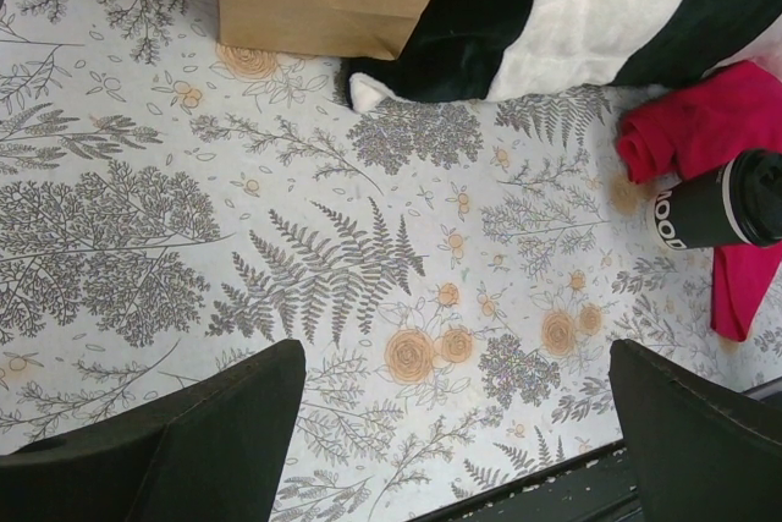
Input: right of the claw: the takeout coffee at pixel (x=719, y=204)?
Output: Yes.
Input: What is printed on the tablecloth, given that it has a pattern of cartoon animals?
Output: Plants and flowers, not cartoon animals.
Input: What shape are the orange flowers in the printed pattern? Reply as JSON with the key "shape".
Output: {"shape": "round"}
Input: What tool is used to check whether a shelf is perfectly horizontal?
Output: A spirit level.
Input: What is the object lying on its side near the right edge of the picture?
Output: It is a dark takeaway cup with a black lid.
